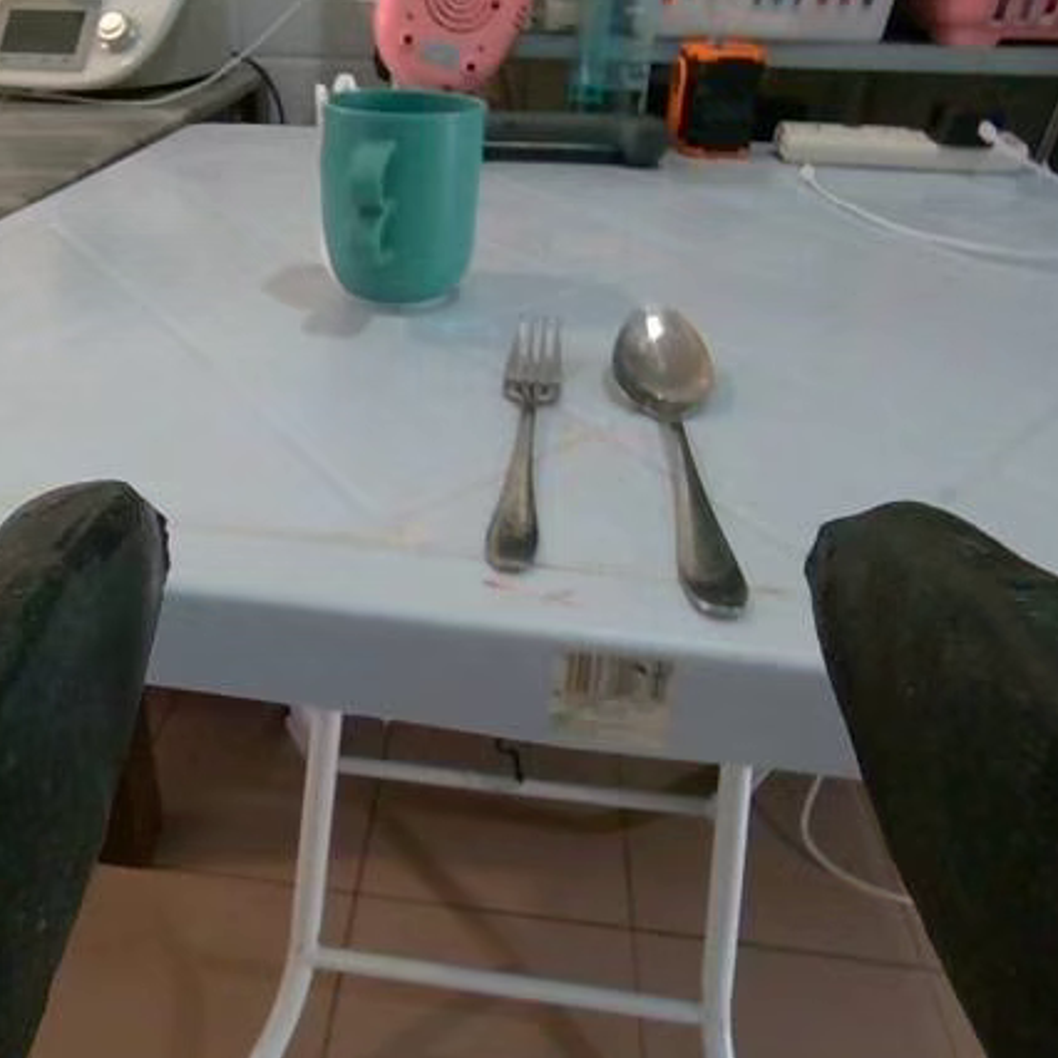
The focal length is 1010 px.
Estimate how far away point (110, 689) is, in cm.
8.7
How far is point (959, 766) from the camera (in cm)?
7.6
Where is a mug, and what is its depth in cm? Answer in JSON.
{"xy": [398, 152], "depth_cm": 44.5}
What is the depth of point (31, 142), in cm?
87.7
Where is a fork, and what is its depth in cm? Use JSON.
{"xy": [532, 381], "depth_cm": 42.1}
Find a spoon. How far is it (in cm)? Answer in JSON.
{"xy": [664, 371], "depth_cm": 40.7}
